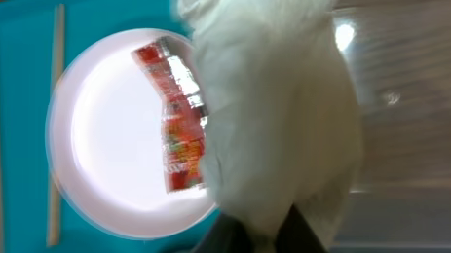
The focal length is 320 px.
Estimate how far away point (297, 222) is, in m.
0.072
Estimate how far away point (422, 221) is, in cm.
26.2
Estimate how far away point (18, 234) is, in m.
0.324
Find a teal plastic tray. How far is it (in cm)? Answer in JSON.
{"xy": [118, 1], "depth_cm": 31.4}
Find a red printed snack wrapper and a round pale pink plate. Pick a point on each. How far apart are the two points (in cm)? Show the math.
Red printed snack wrapper: at (163, 67), depth ≈ 27.7 cm
Round pale pink plate: at (104, 138), depth ≈ 30.4 cm
Difference across the image ≈ 9.3 cm
Depth difference = 30.4 − 27.7 = 2.7 cm
Distance = √(difference across the image² + depth difference²) = √(9.3² + 2.7²) = 9.7 cm
